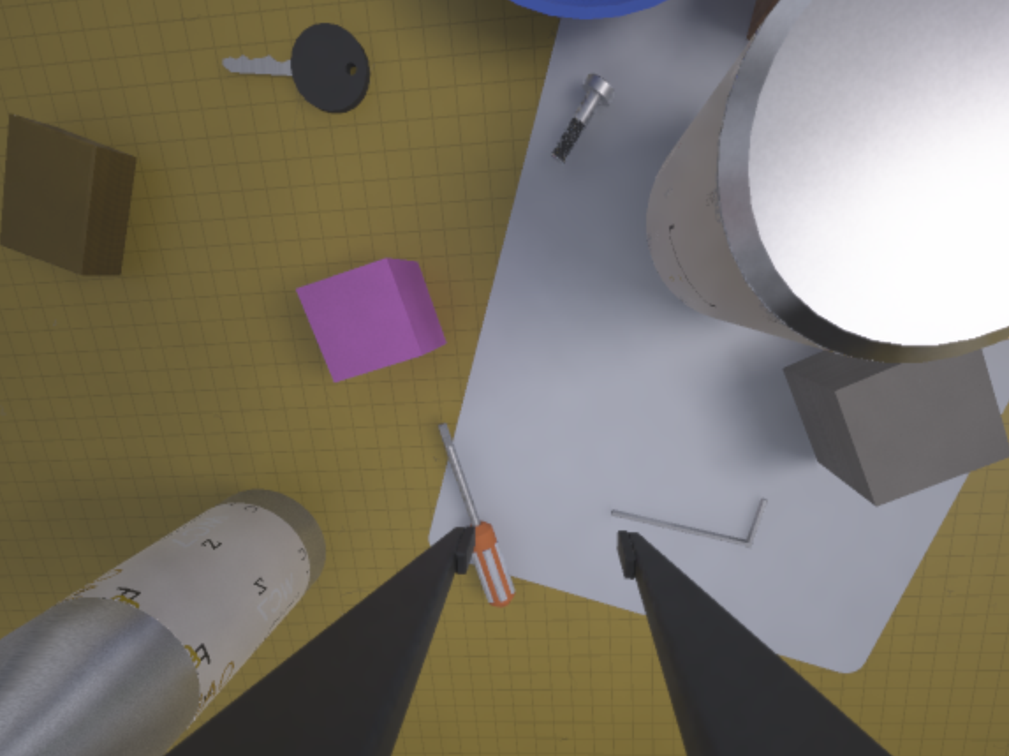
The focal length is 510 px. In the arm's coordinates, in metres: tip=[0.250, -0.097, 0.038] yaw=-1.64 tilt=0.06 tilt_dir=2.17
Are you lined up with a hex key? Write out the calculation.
Hex key: at (698, 531)
Going straight down, the gripper lands at: (560, 426)
Gap right in the picture ≈ 0.061 m
Gap up in the picture ≈ -0.044 m
Picture right, in the arm's axes = (cos(yaw), sin(yaw)) = (cos(-1.64), sin(-1.64)) = (-0.069, -0.998)
Picture up, in the arm's axes = (-sin(yaw), cos(yaw)) = (0.998, -0.069)
Move = gap right · picture right + gap up · picture up = 0.061 · (-0.069, -0.998) + (-0.044) · (0.998, -0.069) = (-0.048, -0.058) m
Goal = tip + move = (0.250, -0.097) + (-0.048, -0.058) = (0.202, -0.155) m
Length of the move = √((-0.048)² + (-0.058)²) = 0.075 m
Lined up (within 0.02 m)? 0.075 ≥ 0.02, so no
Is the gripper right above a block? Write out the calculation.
Block: at (372, 318)
Going straight down, the gripper lands at: (560, 426)
Gap right in the picture ≈ -0.065 m
Gap up in the picture ≈ 0.046 m
Picture right, in the arm's axes = (cos(yaw), sin(yaw)) = (cos(-1.64), sin(-1.64)) = (-0.069, -0.998)
Picture up, in the arm's axes = (-sin(yaw), cos(yaw)) = (0.998, -0.069)
Move = gap right · picture right + gap up · picture up = -0.065 · (-0.069, -0.998) + 0.046 · (0.998, -0.069) = (0.050, 0.062) m
Goal = tip + move = (0.250, -0.097) + (0.050, 0.062) = (0.300, -0.035) m
Length of the move = √(0.050² + 0.062²) = 0.080 m
Lined up (within 0.02 m)? 0.080 ≥ 0.02, so no
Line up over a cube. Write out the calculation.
Cube: at (898, 420)
Going straight down, the gripper lands at: (560, 426)
Gap right in the picture ≈ 0.109 m
Gap up in the picture ≈ 0.020 m
Picture right, in the arm's axes = (cos(yaw), sin(yaw)) = (cos(-1.64), sin(-1.64)) = (-0.069, -0.998)
Picture up, in the arm's axes = (-sin(yaw), cos(yaw)) = (0.998, -0.069)
Move = gap right · picture right + gap up · picture up = 0.109 · (-0.069, -0.998) + 0.020 · (0.998, -0.069) = (0.012, -0.110) m
Goal = tip + move = (0.250, -0.097) + (0.012, -0.110) = (0.262, -0.207) m
Length of the move = √(0.012² + (-0.110)²) = 0.111 m
Lined up before the move (within 0.02 m)? 0.111 ≥ 0.02, so no
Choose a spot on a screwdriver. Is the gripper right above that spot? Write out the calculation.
Screwdriver: at (486, 538)
Going straight down, the gripper lands at: (560, 426)
Gap right in the picture ≈ -0.030 m
Gap up in the picture ≈ -0.048 m
Picture right, in the arm's axes = (cos(yaw), sin(yaw)) = (cos(-1.64), sin(-1.64)) = (-0.069, -0.998)
Picture up, in the arm's axes = (-sin(yaw), cos(yaw)) = (0.998, -0.069)
Move = gap right · picture right + gap up · picture up = -0.030 · (-0.069, -0.998) + (-0.048) · (0.998, -0.069) = (-0.046, 0.033) m
Goal = tip + move = (0.250, -0.097) + (-0.046, 0.033) = (0.204, -0.064) m
Length of the move = √((-0.046)² + 0.033²) = 0.057 m
Lined up (within 0.02 m)? 0.057 ≥ 0.02, so no
